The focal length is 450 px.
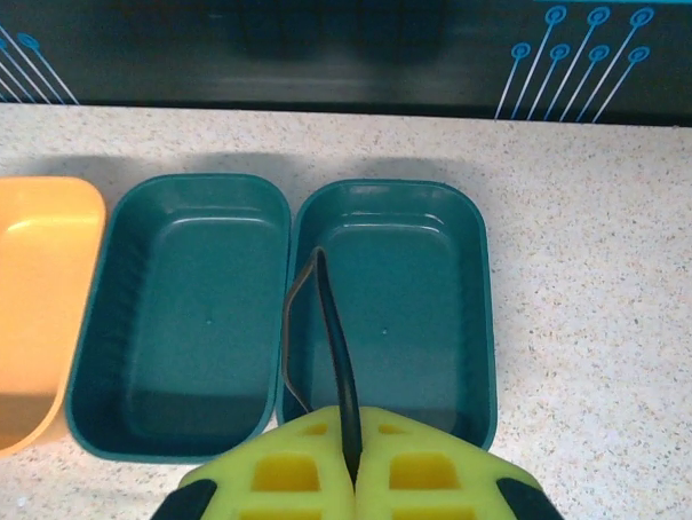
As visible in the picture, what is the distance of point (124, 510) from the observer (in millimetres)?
370

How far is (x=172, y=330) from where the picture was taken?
0.423m

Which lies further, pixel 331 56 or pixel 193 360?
pixel 331 56

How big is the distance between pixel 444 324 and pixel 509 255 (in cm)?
9.9

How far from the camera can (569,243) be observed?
0.444 metres

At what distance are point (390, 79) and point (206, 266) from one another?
0.273m

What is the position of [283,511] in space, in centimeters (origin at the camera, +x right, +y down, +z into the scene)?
(-0.8, 3.3, 5.9)

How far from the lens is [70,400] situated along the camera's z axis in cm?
34.0

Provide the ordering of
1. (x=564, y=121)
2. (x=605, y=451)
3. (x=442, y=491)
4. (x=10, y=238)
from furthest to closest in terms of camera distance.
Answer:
(x=564, y=121) → (x=10, y=238) → (x=605, y=451) → (x=442, y=491)

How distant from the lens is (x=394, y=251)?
1.454 ft

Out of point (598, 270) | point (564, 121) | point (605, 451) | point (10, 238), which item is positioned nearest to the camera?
point (605, 451)

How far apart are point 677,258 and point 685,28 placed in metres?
0.209

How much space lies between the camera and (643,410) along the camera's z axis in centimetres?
38.1

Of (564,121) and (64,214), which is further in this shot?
(564,121)

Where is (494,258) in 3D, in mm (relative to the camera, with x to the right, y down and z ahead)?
(147, -2, 441)

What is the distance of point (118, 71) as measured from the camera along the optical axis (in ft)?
1.617

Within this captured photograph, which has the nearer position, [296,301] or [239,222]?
[296,301]

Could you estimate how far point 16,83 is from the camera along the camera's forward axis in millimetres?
518

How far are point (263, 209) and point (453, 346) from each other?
0.224 m

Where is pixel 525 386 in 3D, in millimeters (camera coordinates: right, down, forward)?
(159, 112, 393)

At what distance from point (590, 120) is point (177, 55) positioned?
0.460 meters

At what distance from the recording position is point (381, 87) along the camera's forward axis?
0.487 m

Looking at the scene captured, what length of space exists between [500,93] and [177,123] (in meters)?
0.366
